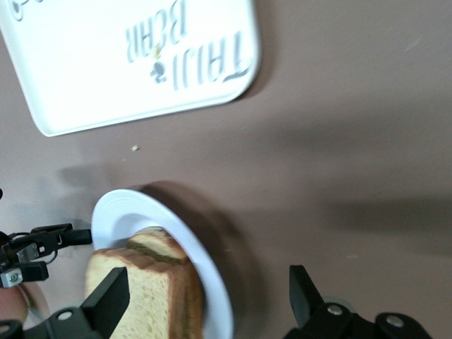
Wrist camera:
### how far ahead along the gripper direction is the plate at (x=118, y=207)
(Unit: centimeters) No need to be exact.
14

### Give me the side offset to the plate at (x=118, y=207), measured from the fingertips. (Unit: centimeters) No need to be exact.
11 to the left

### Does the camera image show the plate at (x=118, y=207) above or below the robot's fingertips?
above

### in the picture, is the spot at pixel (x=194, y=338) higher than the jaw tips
no

